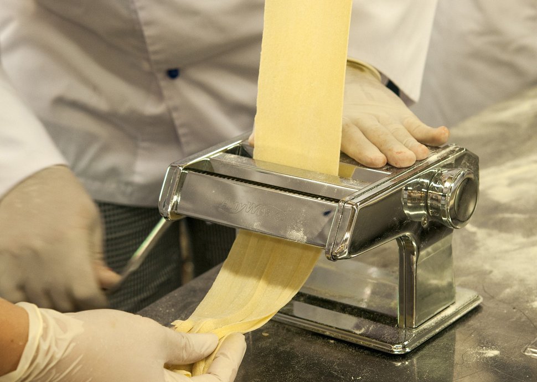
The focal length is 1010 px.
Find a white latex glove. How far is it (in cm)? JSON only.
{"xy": [382, 123], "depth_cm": 98.3}
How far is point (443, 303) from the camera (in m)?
0.933
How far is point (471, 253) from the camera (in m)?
1.043
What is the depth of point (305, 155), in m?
0.903
